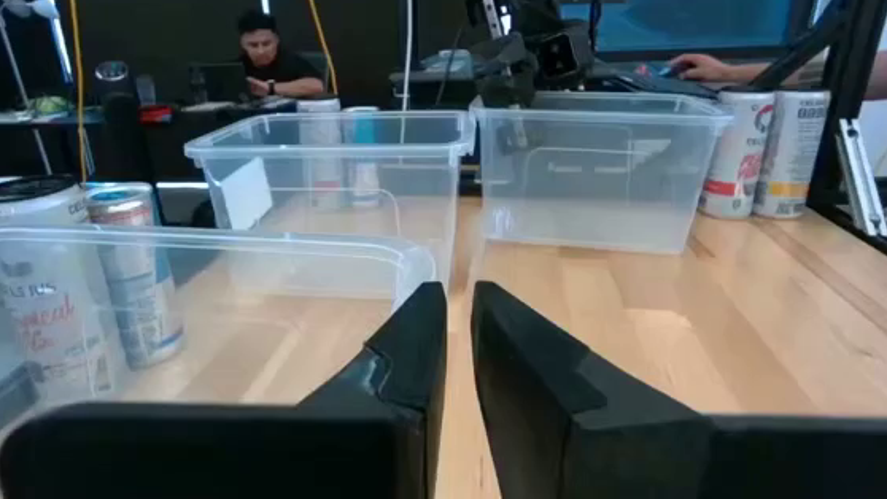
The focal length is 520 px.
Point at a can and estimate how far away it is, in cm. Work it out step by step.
Location: (801, 104)
Endpoints: (766, 147), (815, 158)
Span in pixels = sqrt((815 - 766)^2 + (158 - 147)^2) = 50 px
True span: about 5.9 cm
Depth = focal length * true span / span in pixels = 520 * 5.9 / 50 = 61.4 cm
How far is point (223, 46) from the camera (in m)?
3.13
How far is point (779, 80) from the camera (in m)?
0.69
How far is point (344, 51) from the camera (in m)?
3.07
